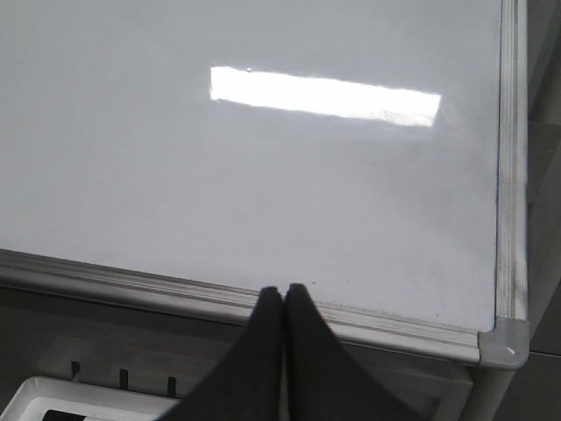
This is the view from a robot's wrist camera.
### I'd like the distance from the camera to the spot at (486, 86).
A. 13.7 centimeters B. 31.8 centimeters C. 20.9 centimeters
B

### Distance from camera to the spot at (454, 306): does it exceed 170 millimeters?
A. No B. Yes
B

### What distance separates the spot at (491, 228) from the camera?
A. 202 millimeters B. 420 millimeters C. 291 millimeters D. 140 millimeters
C

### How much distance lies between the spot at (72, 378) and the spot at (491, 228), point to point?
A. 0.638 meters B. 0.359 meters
B

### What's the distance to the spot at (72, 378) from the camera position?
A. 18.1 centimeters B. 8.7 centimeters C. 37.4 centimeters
C

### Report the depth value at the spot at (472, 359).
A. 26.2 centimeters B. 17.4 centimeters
A

